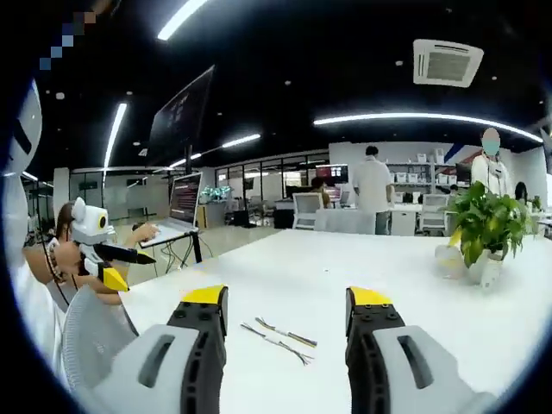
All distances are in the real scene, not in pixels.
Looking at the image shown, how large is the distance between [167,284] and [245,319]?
33.7 cm

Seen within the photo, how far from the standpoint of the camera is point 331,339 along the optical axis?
0.294m

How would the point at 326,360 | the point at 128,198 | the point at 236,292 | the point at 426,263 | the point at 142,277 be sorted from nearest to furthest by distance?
the point at 326,360
the point at 236,292
the point at 426,263
the point at 142,277
the point at 128,198

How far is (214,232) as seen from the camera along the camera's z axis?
461.6 cm

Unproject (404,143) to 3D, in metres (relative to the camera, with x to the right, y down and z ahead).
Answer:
(3.693, -2.005, 4.353)

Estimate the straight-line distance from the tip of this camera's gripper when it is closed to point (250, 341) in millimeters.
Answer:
283

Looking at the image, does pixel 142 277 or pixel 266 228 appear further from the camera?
pixel 266 228

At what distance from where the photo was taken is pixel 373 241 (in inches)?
37.04

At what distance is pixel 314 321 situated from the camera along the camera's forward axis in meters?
0.362

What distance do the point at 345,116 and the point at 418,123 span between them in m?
2.337

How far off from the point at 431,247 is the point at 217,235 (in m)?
4.259

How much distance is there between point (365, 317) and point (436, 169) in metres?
5.927

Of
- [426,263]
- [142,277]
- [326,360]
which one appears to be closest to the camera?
[326,360]

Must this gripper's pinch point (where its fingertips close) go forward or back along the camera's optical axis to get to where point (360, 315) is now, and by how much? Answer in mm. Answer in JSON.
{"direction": "back", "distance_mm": 53}

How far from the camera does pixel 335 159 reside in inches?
217.50

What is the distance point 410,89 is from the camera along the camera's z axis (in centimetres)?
198.9

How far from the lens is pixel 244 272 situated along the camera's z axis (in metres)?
0.640

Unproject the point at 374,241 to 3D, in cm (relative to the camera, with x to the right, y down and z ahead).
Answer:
(53.3, 18.1, 95.3)

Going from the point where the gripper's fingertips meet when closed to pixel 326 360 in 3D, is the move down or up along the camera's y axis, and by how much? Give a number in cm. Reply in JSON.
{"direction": "down", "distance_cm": 21.6}

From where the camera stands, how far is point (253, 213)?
5.478 m

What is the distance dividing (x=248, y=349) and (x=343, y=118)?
425.5 cm

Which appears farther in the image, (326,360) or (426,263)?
(426,263)

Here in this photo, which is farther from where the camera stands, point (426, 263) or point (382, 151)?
point (382, 151)

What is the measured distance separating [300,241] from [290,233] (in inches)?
8.13

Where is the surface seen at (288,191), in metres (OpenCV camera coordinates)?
(0.168, -0.522, 5.288)

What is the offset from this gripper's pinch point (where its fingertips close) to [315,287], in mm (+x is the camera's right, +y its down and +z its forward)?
(89, 184, 393)

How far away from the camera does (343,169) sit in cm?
330.4
